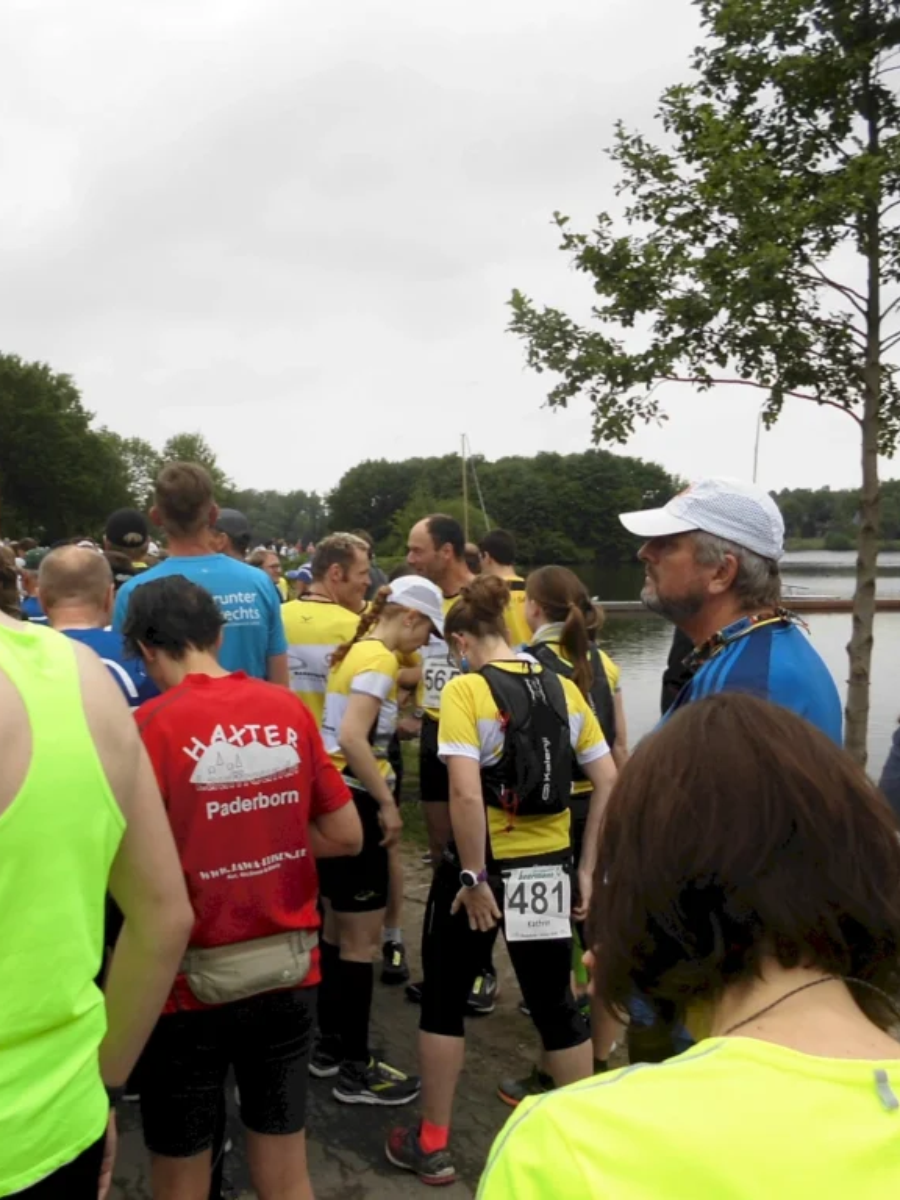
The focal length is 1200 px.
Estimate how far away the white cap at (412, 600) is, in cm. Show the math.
Edges: (389, 584), (444, 617)
Physical size ~ 20.3 cm
Apparent size = sqrt((444 - 389)**2 + (617 - 584)**2) = 64 px
Distance = focal length * physical size / apparent size = 1200 * 20.3 / 64 = 380.6 cm
